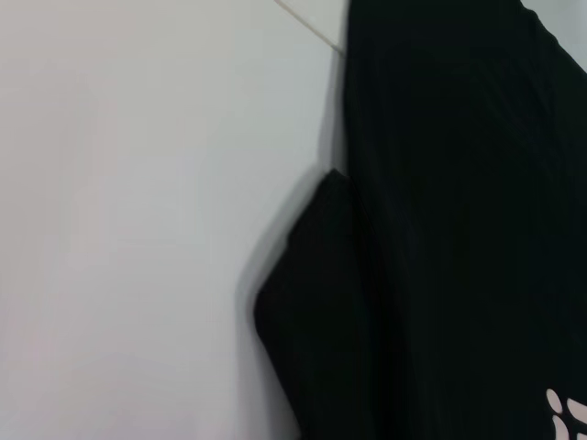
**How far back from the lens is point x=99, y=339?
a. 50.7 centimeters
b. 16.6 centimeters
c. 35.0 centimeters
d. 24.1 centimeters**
b

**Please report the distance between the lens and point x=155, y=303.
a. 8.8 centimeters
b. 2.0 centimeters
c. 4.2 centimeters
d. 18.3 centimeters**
d

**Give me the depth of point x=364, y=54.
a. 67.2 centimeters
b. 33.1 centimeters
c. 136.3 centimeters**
b

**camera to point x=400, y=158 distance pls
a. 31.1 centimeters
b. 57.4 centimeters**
a

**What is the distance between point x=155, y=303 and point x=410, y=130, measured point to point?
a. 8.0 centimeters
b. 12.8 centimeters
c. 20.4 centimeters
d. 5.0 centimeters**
c

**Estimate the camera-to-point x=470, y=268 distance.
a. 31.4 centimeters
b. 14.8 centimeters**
a

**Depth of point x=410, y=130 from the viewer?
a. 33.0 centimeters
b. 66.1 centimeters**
a

